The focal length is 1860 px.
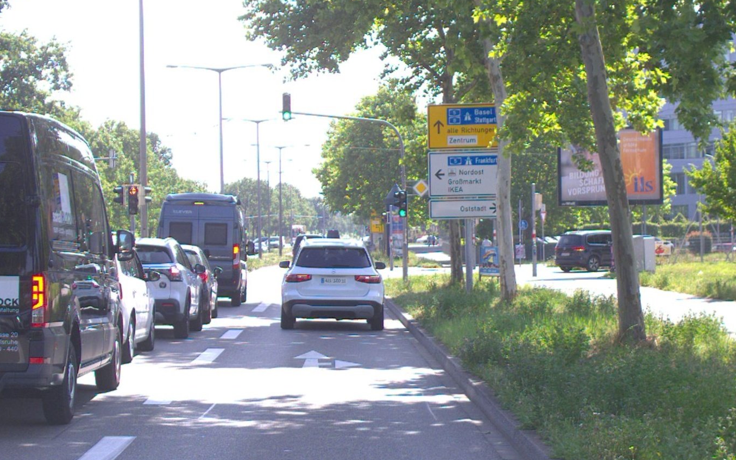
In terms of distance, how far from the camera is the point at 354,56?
54.2 metres

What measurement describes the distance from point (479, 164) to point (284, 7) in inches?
269

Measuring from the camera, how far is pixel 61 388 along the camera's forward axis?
572 inches

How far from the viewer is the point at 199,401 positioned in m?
17.8

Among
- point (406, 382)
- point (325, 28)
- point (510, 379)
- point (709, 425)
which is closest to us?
point (709, 425)

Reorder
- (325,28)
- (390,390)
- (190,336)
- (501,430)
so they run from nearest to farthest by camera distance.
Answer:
(501,430) → (390,390) → (190,336) → (325,28)

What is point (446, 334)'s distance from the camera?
27.8m

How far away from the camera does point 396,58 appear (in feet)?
162

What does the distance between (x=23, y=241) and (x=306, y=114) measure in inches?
1643

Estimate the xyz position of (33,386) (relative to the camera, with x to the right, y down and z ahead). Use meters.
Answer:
(-2.57, 1.20, 14.24)

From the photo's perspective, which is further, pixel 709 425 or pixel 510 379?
pixel 510 379

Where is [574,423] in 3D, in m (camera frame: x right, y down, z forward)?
(1.41, 1.31, 12.71)

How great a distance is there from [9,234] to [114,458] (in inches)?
85.8

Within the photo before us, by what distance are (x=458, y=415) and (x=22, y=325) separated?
4317 mm

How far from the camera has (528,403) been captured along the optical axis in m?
15.2

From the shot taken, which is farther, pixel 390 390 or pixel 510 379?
pixel 390 390

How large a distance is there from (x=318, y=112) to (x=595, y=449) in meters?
45.1

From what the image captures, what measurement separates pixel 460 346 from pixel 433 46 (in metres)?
25.3

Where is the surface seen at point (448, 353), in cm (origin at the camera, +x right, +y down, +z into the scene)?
(110, 168, 2556)

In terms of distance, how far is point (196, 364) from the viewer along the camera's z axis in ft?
74.7

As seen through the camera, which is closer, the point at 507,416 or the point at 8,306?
the point at 8,306

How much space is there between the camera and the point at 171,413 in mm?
16462

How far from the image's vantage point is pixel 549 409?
13.6 meters
